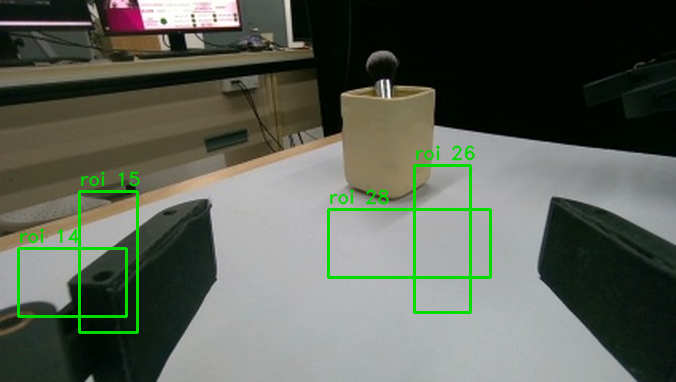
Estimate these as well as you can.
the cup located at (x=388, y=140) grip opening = 9.5 centimetres
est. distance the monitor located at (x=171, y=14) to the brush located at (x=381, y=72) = 157.0 centimetres
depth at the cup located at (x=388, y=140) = 34.5 centimetres
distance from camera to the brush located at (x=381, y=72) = 39.7 centimetres
